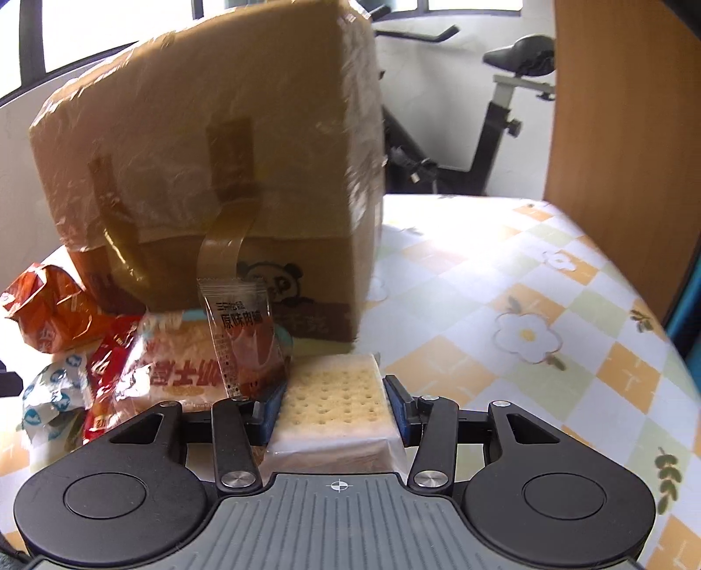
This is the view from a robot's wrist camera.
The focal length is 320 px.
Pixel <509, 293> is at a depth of 25.9 centimeters.
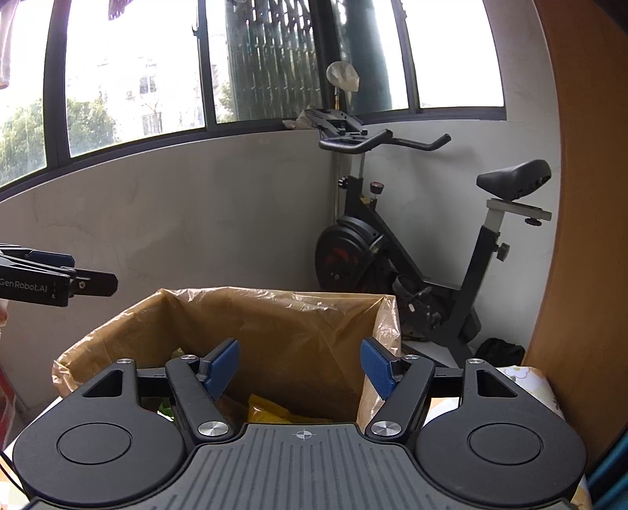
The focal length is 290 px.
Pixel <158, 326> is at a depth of 33.6 centimeters.
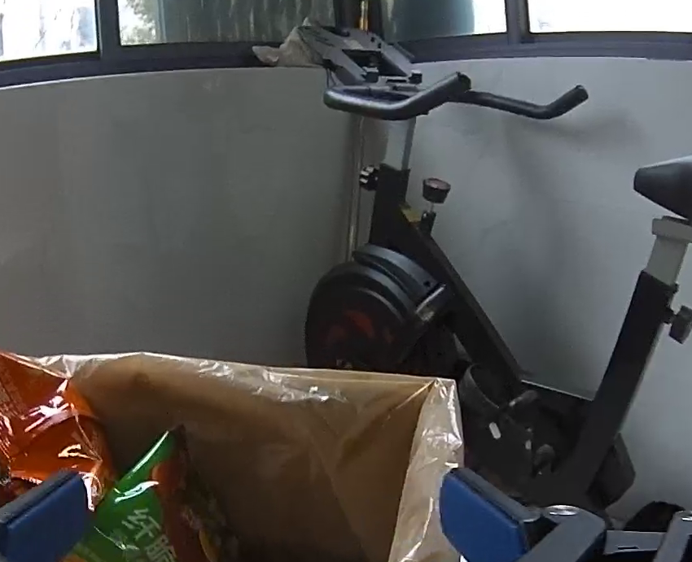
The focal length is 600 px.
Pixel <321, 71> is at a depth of 151.6 centimeters.
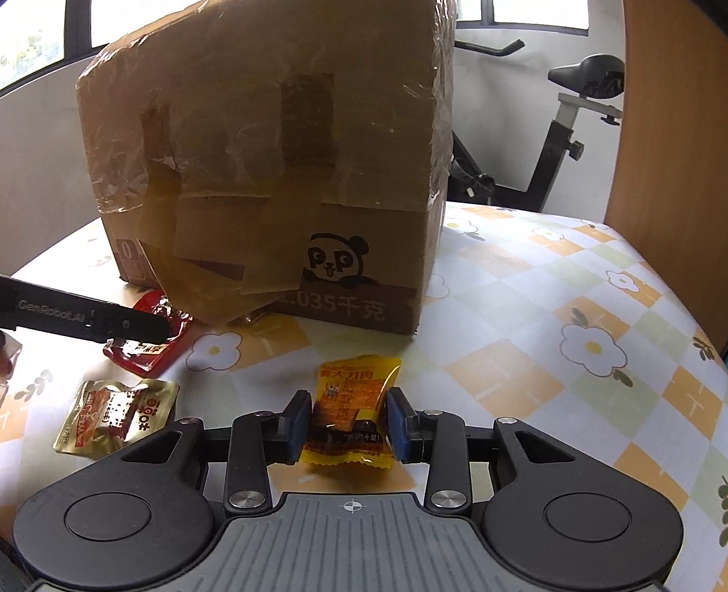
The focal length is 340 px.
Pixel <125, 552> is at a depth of 3.2 centimeters.
